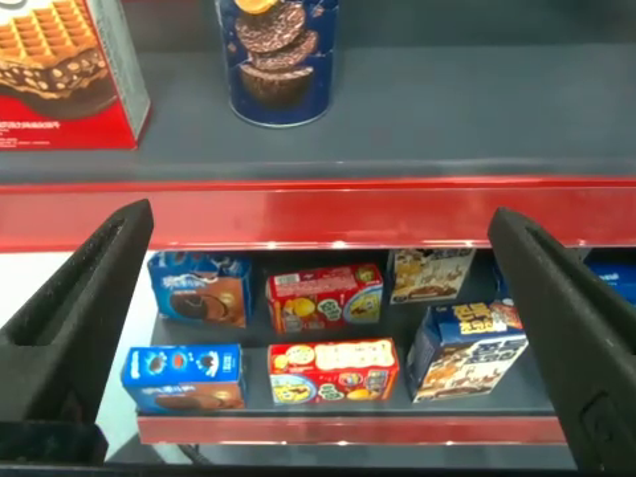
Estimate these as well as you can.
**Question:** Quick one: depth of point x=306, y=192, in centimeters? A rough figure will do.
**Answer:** It's about 25 cm away.

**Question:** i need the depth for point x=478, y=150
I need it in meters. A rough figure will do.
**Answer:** Depth: 0.26 m.

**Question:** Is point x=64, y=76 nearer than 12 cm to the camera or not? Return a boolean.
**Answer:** false

